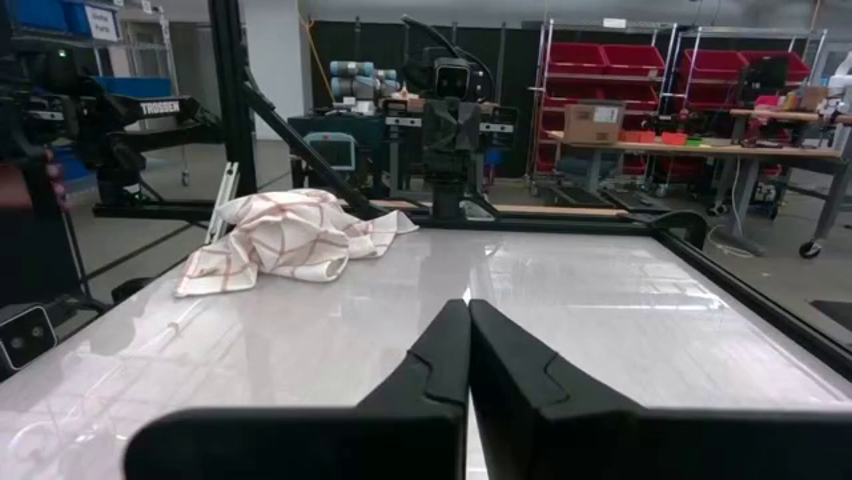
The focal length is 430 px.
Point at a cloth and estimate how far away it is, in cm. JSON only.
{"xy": [297, 239], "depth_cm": 54.3}
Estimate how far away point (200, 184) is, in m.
3.881
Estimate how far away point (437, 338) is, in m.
0.081
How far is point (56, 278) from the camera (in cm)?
213.7
